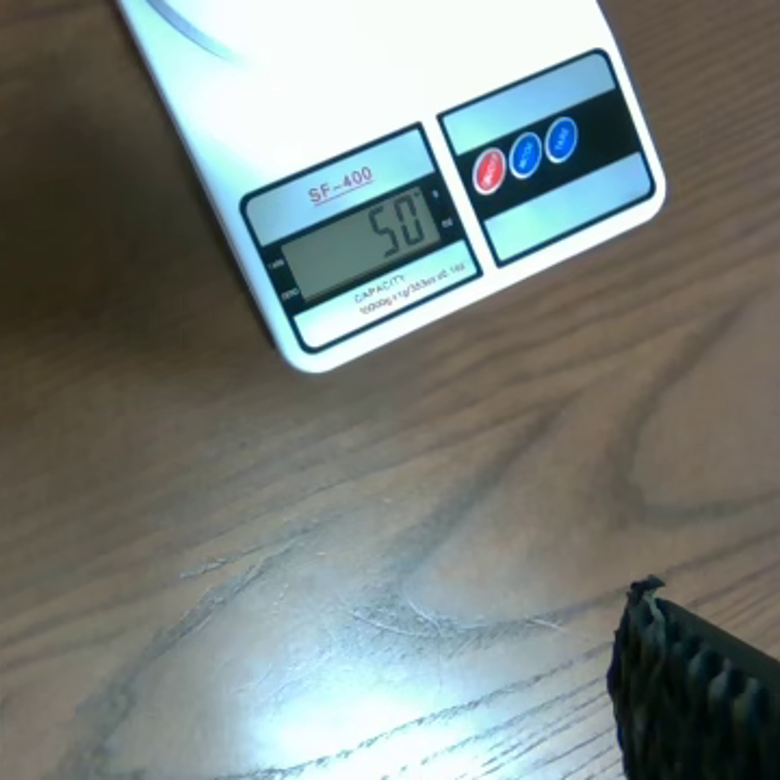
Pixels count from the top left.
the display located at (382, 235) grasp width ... 2cm
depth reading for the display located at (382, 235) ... 23cm
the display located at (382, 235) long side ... 5cm
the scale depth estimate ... 23cm
